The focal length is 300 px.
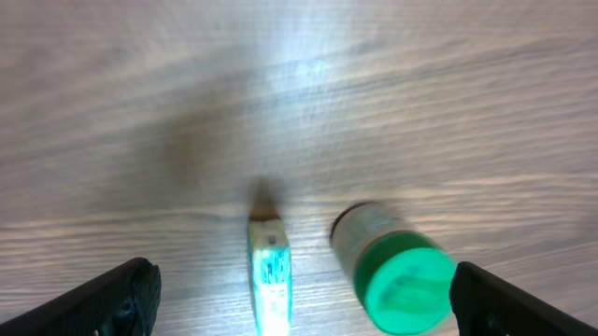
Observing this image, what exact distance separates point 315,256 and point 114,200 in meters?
0.17

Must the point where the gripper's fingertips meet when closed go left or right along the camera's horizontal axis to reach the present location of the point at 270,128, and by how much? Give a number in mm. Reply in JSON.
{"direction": "left", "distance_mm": 22}

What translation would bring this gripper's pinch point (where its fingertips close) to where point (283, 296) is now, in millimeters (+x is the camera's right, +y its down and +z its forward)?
(-10, 54, 114)

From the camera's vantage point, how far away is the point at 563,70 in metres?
0.26

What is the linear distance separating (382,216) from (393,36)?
139mm

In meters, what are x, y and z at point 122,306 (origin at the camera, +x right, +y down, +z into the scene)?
(-0.048, 0.037, 0.081)

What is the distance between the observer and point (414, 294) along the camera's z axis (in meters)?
0.19

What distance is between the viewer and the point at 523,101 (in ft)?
0.87

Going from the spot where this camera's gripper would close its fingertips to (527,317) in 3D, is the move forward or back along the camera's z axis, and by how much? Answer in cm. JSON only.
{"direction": "back", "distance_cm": 3.0}

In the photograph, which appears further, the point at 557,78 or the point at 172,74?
the point at 557,78

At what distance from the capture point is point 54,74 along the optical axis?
0.20 m

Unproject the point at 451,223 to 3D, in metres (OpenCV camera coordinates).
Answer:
(0.141, 0.051, 0.281)

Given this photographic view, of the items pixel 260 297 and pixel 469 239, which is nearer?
pixel 260 297

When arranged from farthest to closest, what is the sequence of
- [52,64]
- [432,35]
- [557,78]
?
[557,78], [432,35], [52,64]

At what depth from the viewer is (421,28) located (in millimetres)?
236

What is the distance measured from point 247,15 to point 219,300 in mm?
230

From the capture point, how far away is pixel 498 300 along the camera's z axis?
74 millimetres

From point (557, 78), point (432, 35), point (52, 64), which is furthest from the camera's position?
point (557, 78)

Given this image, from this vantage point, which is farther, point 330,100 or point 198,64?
point 330,100

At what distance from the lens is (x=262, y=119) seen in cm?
23.2

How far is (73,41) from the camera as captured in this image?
7.90 inches

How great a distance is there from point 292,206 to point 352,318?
130 mm

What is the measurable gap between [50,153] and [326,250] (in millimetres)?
223

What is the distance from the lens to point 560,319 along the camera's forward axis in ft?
0.20

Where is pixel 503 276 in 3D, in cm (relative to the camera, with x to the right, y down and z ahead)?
(20.7, 11.0, 30.6)

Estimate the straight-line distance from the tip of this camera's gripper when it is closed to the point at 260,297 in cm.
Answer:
12.8

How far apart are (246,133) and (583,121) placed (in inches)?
12.13
